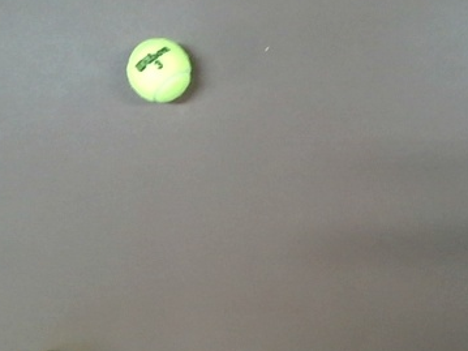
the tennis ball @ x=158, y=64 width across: 6.8 centimetres
